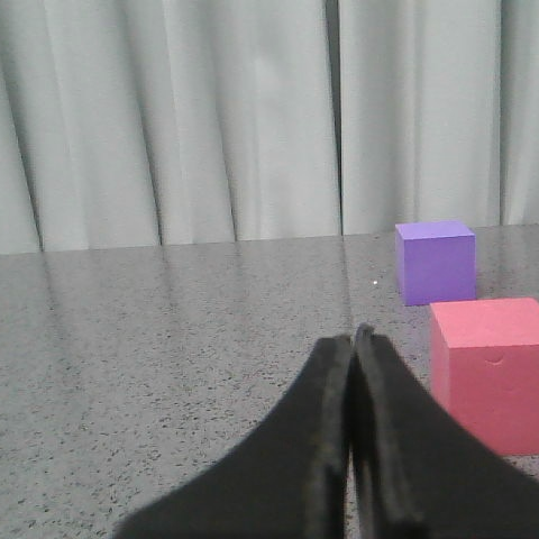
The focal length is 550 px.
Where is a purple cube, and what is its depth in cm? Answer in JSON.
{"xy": [437, 261], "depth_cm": 46.7}
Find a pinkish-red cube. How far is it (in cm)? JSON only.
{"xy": [503, 373], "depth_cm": 26.7}
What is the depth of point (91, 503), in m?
0.263
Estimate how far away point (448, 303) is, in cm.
31.3
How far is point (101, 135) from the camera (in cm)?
67.9
